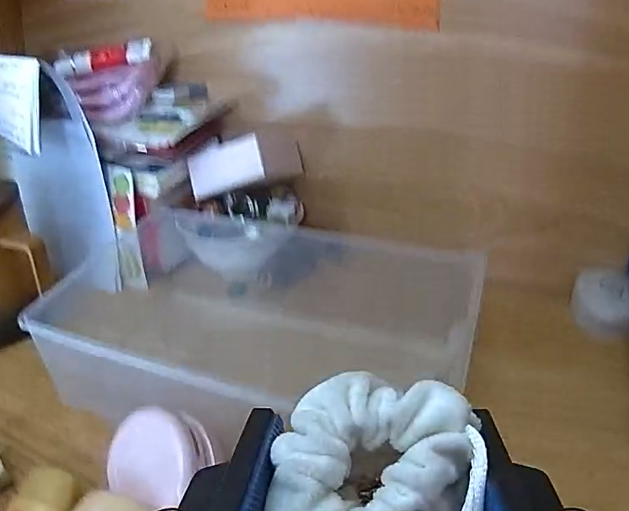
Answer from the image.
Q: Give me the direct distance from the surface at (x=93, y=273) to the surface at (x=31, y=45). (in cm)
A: ~36.3 centimeters.
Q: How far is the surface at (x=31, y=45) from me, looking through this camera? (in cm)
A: ~51.5 centimeters.
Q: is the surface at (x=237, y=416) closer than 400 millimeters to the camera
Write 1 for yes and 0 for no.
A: 1
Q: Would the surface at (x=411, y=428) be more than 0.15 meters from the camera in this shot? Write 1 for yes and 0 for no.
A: 0
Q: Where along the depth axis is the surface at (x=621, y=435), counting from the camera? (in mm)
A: ~280 millimeters.
